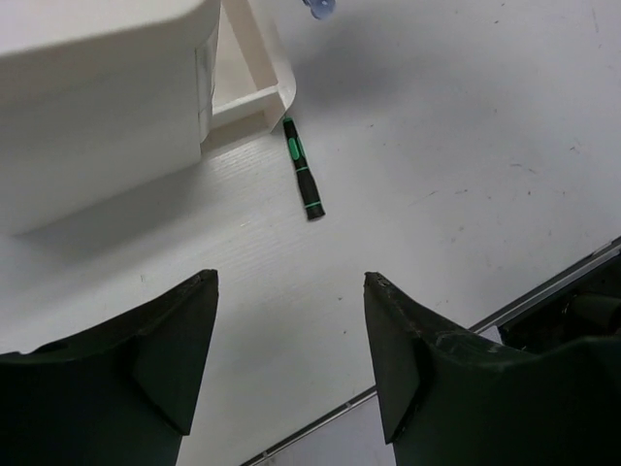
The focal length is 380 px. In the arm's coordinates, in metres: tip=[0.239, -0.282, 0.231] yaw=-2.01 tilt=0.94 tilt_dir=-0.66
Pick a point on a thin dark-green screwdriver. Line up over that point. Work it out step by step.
Thin dark-green screwdriver: pixel (309, 191)
Where the gripper would land: (231, 259)
Gap right in the picture ≈ 0.070 m
Gap up in the picture ≈ 0.064 m
Picture right, in the arm's axes = (cos(yaw), sin(yaw)) = (cos(-2.01), sin(-2.01)) = (-0.425, -0.905)
Picture up, in the arm's axes = (-sin(yaw), cos(yaw)) = (0.905, -0.425)
Move = gap right · picture right + gap up · picture up = 0.070 · (-0.425, -0.905) + 0.064 · (0.905, -0.425) = (0.028, -0.091) m
Target = tip + move = (0.239, -0.282) + (0.028, -0.091) = (0.267, -0.373) m
Distance to move = √(0.028² + (-0.091)²) = 0.095 m
Lined up before the move (within 0.02 m)? 0.095 ≥ 0.02, so no
